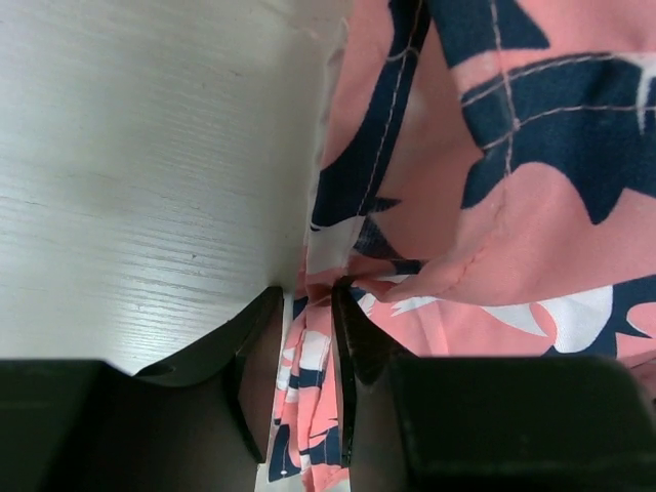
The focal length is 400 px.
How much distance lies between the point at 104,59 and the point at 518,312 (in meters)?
0.161

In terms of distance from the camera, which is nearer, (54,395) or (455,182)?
(54,395)

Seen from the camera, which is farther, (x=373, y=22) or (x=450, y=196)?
(x=450, y=196)

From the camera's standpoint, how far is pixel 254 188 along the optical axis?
10.5cm

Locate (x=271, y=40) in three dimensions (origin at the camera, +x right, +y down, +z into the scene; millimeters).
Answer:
(-9, -40, 76)

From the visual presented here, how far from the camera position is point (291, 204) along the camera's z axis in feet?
0.365

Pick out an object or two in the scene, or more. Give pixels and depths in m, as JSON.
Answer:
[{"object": "fabric", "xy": [308, 379], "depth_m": 0.180}]

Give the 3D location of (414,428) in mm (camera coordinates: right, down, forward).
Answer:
(8, 15, 34)

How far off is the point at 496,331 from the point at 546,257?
5.0cm

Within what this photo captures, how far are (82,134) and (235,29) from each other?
0.042 meters

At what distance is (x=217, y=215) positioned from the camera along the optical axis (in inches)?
4.38

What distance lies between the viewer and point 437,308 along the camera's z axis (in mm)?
156

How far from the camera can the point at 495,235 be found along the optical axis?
0.407 feet

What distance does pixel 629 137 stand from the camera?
103mm

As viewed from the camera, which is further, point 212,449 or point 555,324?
point 555,324

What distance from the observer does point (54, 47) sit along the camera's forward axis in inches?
2.92

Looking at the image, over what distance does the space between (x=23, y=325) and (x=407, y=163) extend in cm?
14.6

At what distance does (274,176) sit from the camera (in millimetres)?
103
